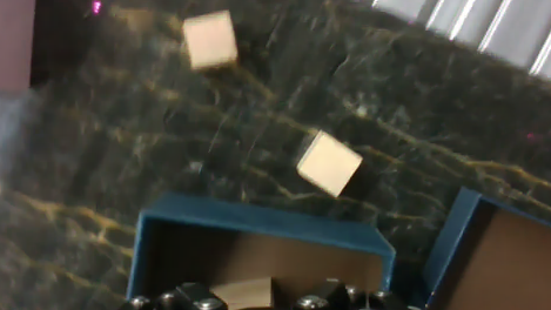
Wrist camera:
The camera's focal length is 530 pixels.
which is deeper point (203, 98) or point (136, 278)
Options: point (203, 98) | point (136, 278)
point (203, 98)

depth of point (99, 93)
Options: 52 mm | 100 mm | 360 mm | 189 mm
360 mm

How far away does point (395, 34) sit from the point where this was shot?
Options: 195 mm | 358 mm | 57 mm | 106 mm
358 mm

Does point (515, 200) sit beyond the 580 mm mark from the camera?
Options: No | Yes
No

